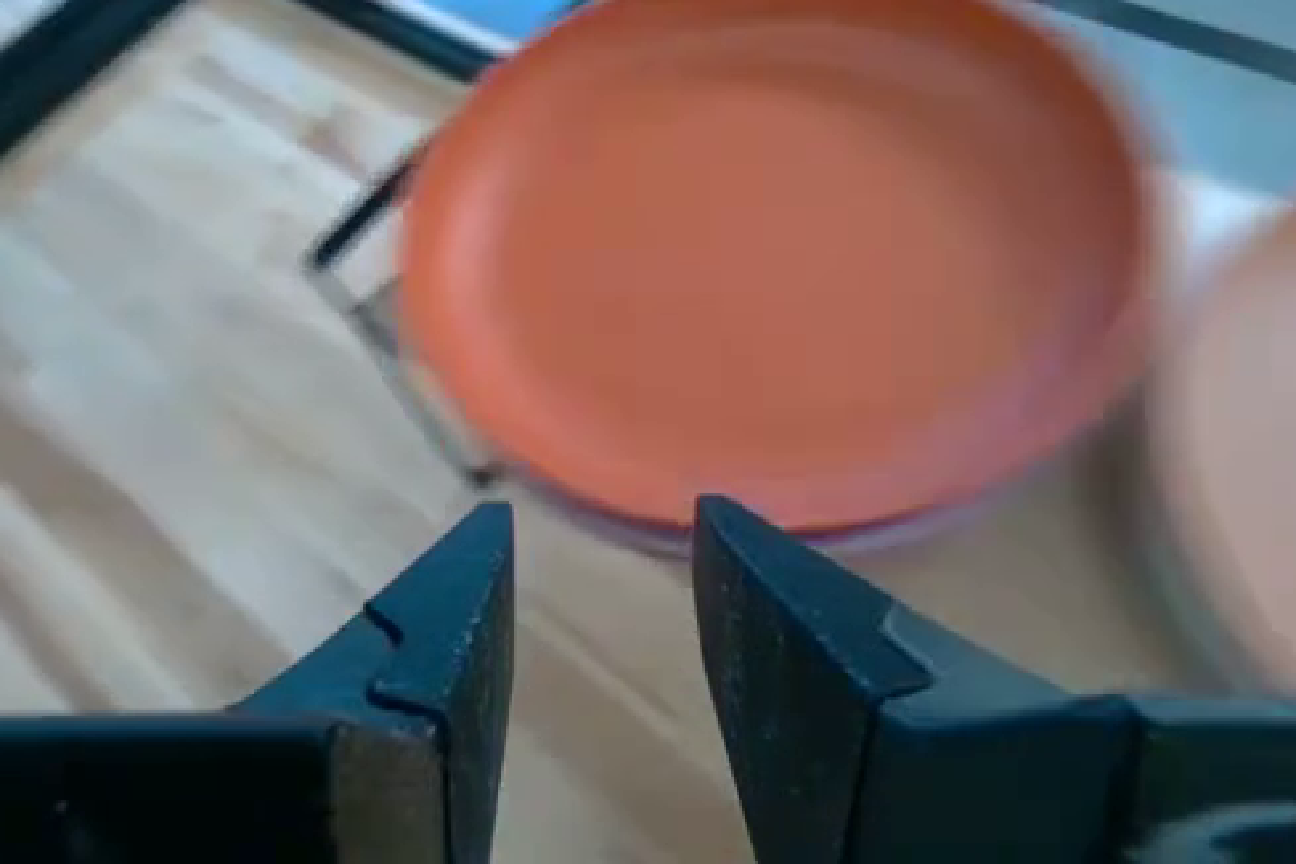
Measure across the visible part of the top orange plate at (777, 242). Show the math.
True size ~ 19.0 cm
Edges: (406, 245), (1151, 245)
Size in the image = 1151 - 406 = 745 px
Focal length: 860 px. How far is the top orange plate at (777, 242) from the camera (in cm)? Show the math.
Distance from the camera = focal length * true size / size in the image = 860 * 19.0 / 745 = 21.9 cm
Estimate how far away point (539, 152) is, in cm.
27.3
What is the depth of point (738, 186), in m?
0.252
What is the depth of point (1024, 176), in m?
0.227
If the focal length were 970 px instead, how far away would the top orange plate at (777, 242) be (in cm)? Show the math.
Distance from the camera = focal length * true size / size in the image = 970 * 19.0 / 745 = 24.7 cm
